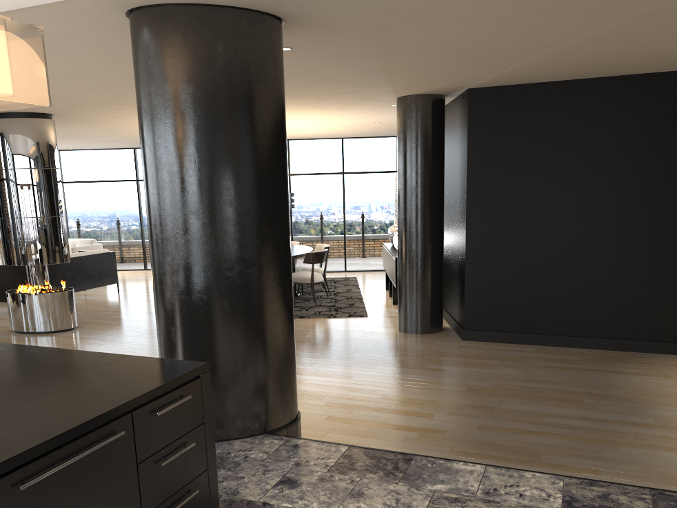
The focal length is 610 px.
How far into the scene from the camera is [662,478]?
3.53 m

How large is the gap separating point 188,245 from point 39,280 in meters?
5.27

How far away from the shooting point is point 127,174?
13874 mm

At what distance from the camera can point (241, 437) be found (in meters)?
3.72

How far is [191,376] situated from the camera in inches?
90.6

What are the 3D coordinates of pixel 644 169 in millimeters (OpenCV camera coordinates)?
(2991, -813, 6075)

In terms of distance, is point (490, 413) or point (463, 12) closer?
point (463, 12)

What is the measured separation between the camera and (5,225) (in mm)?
7643

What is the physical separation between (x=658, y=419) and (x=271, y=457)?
294 centimetres

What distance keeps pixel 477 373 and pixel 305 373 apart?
64.1 inches

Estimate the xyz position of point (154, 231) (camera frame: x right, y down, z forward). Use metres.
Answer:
(-1.09, -0.13, 3.61)

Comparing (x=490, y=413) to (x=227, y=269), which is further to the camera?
(x=490, y=413)

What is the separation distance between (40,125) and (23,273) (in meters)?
2.61

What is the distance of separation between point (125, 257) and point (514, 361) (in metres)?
10.5

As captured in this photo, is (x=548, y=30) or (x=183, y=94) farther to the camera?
(x=548, y=30)

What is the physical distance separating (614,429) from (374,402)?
1.81 metres

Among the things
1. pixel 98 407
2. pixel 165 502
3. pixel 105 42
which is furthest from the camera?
pixel 105 42

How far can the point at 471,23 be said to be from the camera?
13.1ft

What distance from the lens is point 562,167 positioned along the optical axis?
635 cm

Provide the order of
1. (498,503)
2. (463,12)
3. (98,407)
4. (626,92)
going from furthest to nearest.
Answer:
1. (626,92)
2. (463,12)
3. (498,503)
4. (98,407)

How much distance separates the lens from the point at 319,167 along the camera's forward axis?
41.5 ft

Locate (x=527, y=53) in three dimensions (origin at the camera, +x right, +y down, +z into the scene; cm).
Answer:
(148, -156, 496)

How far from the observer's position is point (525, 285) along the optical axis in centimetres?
660
